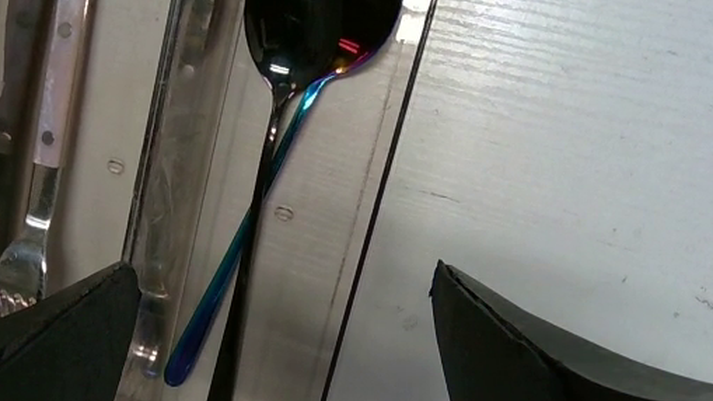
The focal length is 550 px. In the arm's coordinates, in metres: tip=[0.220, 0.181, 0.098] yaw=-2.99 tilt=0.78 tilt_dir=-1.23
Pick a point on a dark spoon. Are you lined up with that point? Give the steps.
Dark spoon: pixel (293, 3)
Spot straight below the gripper: (330, 230)
Error right in the image ~ -0.009 m
Error up in the image ~ 0.086 m
Image right, in the arm's axes = (cos(yaw), sin(yaw)) = (cos(-2.99), sin(-2.99)) = (-0.989, -0.151)
Image up, in the arm's axes = (-sin(yaw), cos(yaw)) = (0.151, -0.989)
Move = error right * image right + error up * image up = -0.009 * (-0.989, -0.151) + 0.086 * (0.151, -0.989) = (0.022, -0.084) m
New position = tip + move = (0.220, 0.181) + (0.022, -0.084) = (0.242, 0.097) m
Length of the move = sqrt(0.022**2 + (-0.084)**2) = 0.087 m
Lined up (within 0.02 m)? 0.087 >= 0.02, so no
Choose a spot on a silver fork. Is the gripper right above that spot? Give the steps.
Silver fork: pixel (21, 269)
Spot straight below the gripper: (330, 230)
Error right in the image ~ -0.138 m
Error up in the image ~ -0.019 m
Image right, in the arm's axes = (cos(yaw), sin(yaw)) = (cos(-2.99), sin(-2.99)) = (-0.989, -0.151)
Image up, in the arm's axes = (-sin(yaw), cos(yaw)) = (0.151, -0.989)
Move = error right * image right + error up * image up = -0.138 * (-0.989, -0.151) + (-0.019) * (0.151, -0.989) = (0.134, 0.040) m
New position = tip + move = (0.220, 0.181) + (0.134, 0.040) = (0.354, 0.221) m
Length of the move = sqrt(0.134**2 + 0.040**2) = 0.140 m
Lined up (within 0.02 m)? 0.140 >= 0.02, so no
